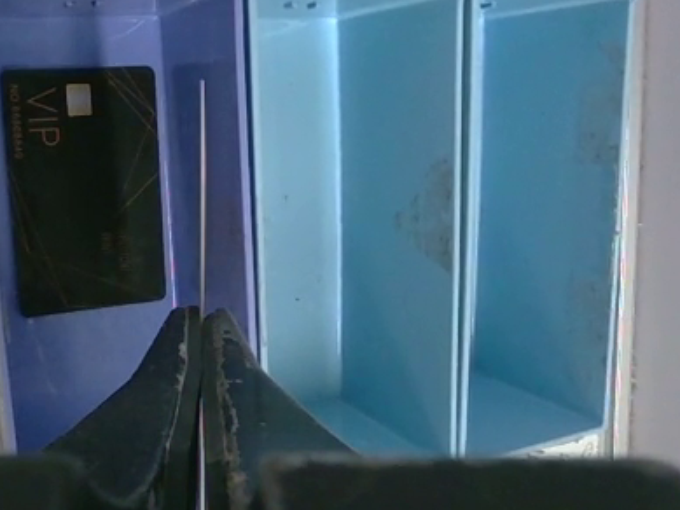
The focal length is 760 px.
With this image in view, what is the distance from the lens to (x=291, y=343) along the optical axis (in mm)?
312

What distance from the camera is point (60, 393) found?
264mm

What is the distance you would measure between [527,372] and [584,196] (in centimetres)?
8.0

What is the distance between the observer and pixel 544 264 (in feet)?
1.067

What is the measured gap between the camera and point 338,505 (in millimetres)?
33

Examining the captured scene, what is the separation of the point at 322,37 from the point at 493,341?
154 mm

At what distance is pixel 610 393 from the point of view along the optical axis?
1.017 feet

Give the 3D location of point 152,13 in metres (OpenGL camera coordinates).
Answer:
(-0.065, 0.084, -0.252)

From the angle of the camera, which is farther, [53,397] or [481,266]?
[481,266]

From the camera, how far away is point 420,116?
0.864 feet

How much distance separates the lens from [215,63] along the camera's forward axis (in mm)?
219

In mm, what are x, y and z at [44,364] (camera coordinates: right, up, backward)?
(-106, -40, -259)

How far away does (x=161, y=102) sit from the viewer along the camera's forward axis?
0.862 feet

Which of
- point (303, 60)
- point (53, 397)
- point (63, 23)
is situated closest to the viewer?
point (63, 23)

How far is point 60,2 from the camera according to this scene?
0.210 metres

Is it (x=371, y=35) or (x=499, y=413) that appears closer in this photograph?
(x=371, y=35)

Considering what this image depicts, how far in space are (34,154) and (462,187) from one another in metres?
0.143

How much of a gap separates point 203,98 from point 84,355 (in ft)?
0.344

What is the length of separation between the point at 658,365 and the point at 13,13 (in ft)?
1.380

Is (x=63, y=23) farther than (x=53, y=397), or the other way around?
(x=53, y=397)

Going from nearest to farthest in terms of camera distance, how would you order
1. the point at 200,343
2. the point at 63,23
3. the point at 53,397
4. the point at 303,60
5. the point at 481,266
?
the point at 200,343 < the point at 63,23 < the point at 53,397 < the point at 303,60 < the point at 481,266

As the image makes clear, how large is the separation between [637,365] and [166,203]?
0.347 m

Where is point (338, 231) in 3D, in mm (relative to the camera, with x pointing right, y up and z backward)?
(-2, 10, -313)
